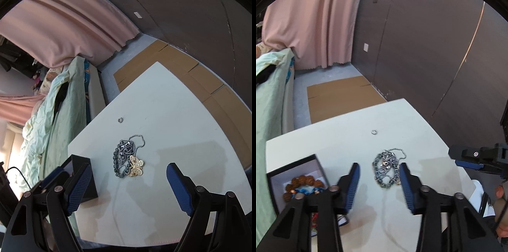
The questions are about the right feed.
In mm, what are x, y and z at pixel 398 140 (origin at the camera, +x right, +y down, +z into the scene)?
(38, 35, 280)

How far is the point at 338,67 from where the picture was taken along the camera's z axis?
1454 mm

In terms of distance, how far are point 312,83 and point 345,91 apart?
447mm

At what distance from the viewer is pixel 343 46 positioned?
1225 mm

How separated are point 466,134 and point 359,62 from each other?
1387 mm

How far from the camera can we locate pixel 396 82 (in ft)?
2.998

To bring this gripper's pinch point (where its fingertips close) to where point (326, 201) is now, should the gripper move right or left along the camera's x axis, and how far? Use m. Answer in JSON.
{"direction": "left", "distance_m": 0.030}

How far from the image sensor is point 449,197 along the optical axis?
2.48 inches

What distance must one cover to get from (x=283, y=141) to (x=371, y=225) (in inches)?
10.34

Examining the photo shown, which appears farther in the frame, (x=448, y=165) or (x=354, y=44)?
(x=354, y=44)

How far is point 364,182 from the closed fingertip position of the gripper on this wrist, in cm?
10.0

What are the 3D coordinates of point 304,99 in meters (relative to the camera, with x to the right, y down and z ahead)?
(-0.724, -0.263, 0.933)

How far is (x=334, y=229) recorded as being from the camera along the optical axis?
3.8 centimetres

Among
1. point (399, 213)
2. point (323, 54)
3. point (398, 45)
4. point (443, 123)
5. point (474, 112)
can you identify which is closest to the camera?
point (399, 213)

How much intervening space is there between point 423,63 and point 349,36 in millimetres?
1125

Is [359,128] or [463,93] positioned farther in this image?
[463,93]

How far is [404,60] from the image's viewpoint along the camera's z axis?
2.502 feet

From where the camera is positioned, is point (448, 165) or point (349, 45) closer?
point (448, 165)

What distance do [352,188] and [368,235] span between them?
0.146 metres

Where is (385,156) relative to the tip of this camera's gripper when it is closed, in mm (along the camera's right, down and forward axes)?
(11, 19, 113)

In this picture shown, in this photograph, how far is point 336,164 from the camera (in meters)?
0.215

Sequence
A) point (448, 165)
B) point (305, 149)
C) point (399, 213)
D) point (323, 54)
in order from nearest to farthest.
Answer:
point (399, 213) → point (305, 149) → point (448, 165) → point (323, 54)

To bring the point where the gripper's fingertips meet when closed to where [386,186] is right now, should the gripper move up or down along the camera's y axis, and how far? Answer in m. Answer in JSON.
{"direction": "down", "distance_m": 0.069}

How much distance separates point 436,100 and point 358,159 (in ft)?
1.999

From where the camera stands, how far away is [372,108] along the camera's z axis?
0.336m

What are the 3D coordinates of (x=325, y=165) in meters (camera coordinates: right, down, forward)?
(-0.111, 0.077, 0.205)

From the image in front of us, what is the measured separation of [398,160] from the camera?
0.810 ft
